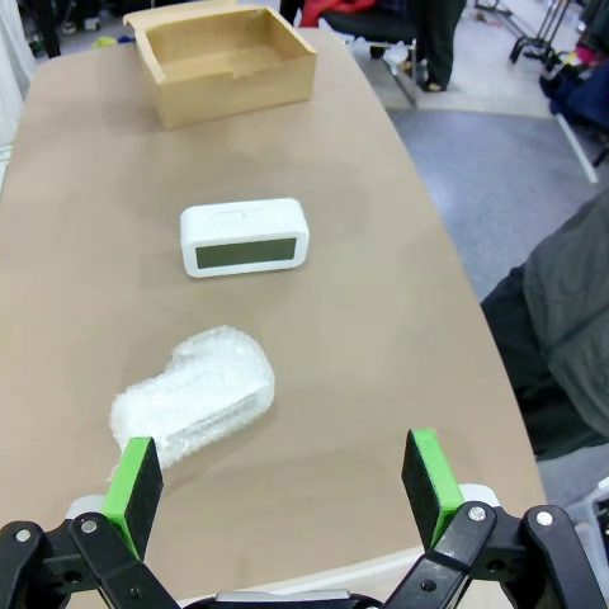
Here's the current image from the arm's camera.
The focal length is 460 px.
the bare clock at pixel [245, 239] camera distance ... 47 centimeters
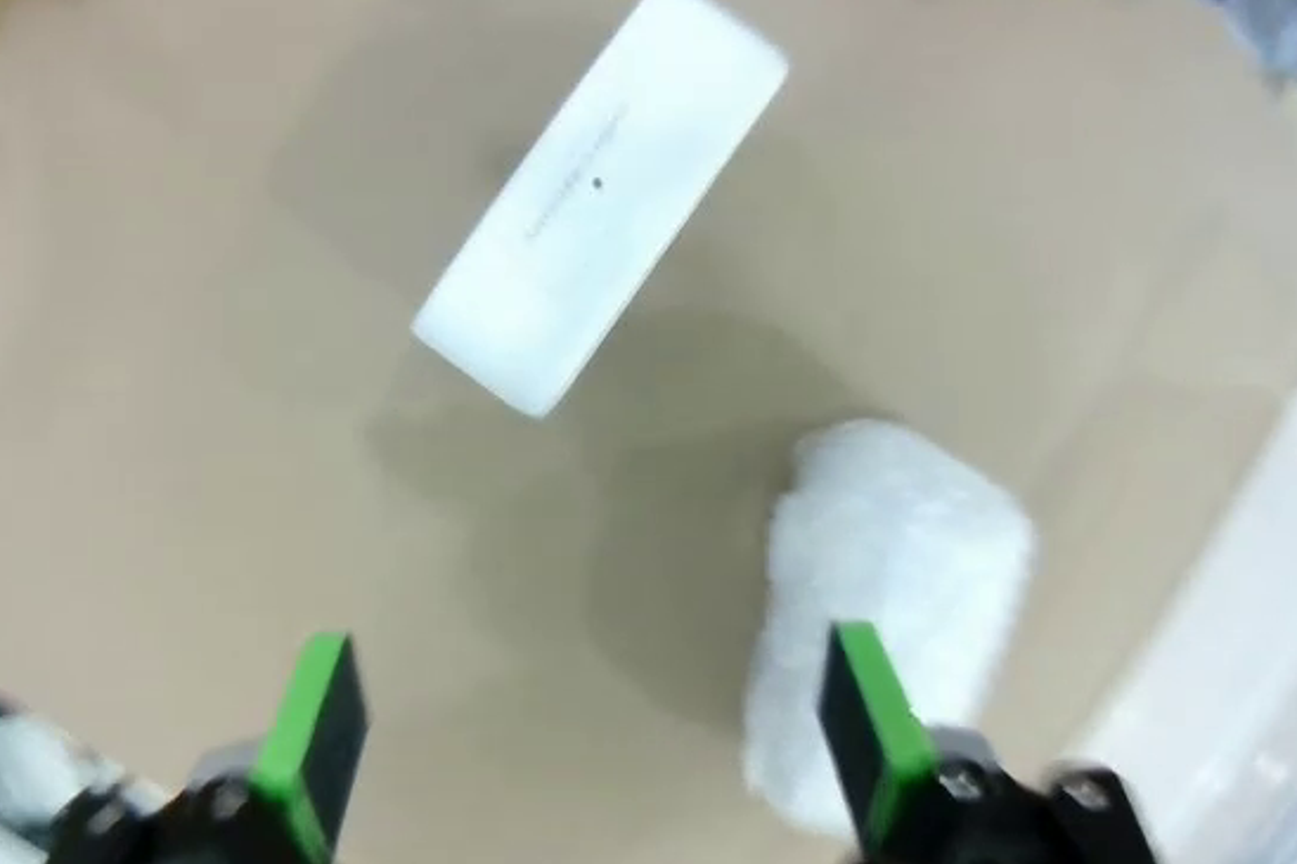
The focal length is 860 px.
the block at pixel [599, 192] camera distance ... 24 centimeters
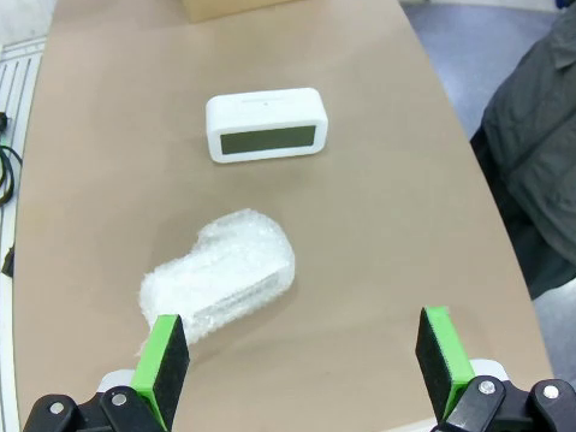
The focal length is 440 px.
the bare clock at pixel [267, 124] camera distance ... 47 centimeters
